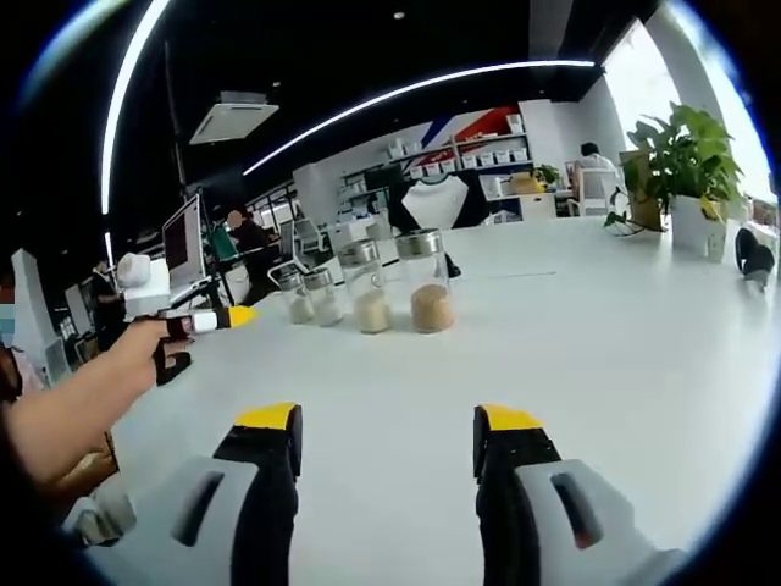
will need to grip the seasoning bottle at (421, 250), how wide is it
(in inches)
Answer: roughly 2.0 in
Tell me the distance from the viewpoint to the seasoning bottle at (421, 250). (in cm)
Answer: roughly 29.2 cm
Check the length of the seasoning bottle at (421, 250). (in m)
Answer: roughly 0.128 m
